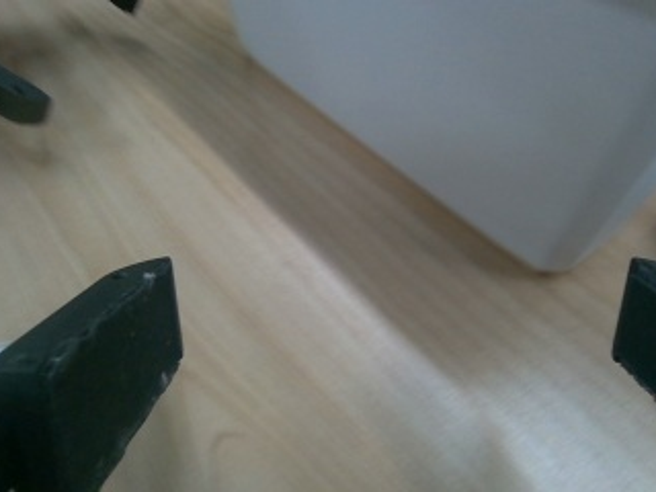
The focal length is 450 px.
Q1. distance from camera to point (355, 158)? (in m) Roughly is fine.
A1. 0.21

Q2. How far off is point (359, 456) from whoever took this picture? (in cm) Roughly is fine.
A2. 14

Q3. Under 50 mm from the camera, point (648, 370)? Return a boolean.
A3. False

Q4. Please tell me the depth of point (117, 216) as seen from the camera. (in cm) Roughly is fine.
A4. 21

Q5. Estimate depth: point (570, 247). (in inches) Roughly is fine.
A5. 6

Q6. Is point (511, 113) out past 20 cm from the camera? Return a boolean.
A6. False

